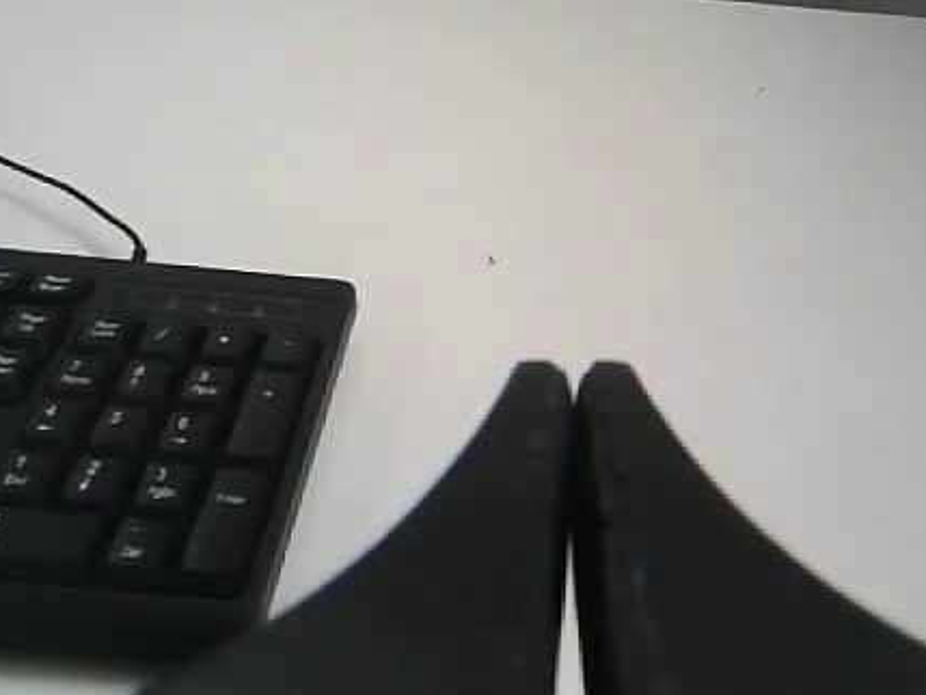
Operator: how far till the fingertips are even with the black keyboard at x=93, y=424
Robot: That'd be 17.6 centimetres.
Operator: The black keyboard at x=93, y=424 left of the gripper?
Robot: Yes.
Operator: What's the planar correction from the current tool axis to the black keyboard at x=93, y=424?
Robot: Move 13.8 centimetres left and 10.1 centimetres down.
